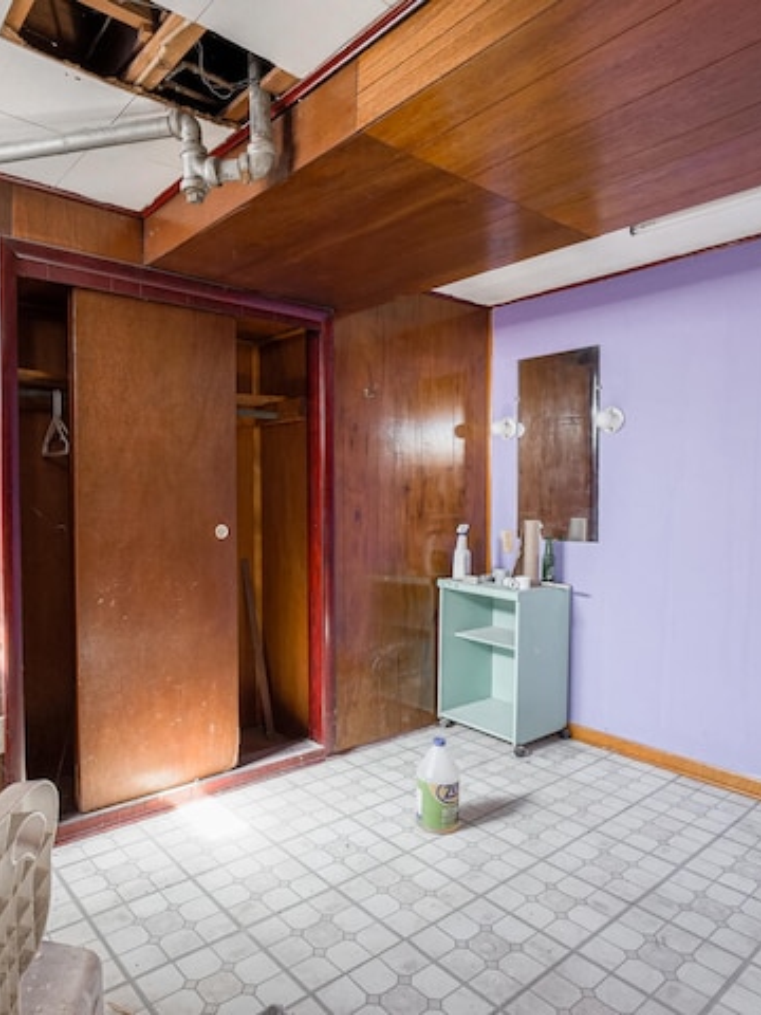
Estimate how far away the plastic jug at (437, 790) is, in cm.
223.6
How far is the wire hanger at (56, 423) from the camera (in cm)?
259.6
